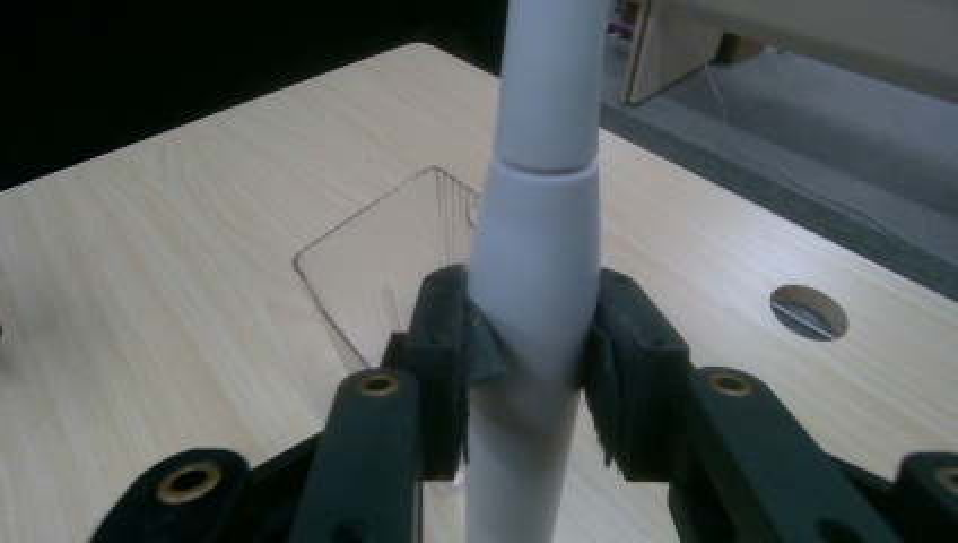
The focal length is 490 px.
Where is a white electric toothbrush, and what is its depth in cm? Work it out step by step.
Position in the image: (534, 263)
Edges: (471, 270), (597, 272)
Size in the image = √((597 − 471)² + (272 − 270)²) = 126 px
True size ≈ 2.3 cm
Depth = focal length × true size ÷ size in the image = 490 × 2.3 ÷ 126 = 8.9 cm
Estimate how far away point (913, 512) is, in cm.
5.7
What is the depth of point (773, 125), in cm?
168.1
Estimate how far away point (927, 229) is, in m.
1.341
